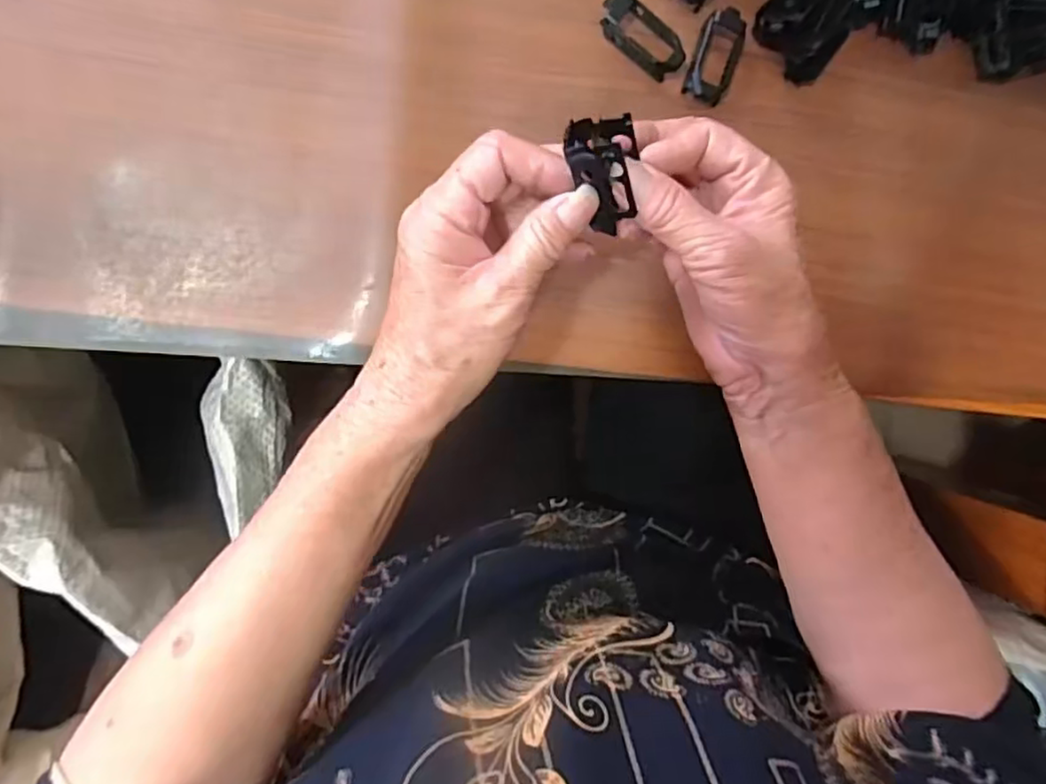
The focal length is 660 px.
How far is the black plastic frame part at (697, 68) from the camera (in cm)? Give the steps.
Edges: (733, 7), (699, 102)
Real size ≈ 5.5 cm
Size in pixels = sqrt((733 - 699)^2 + (102 - 7)^2) = 101 px
Distance = focal length * real size / size in pixels = 660 * 5.5 / 101 = 35.9 cm
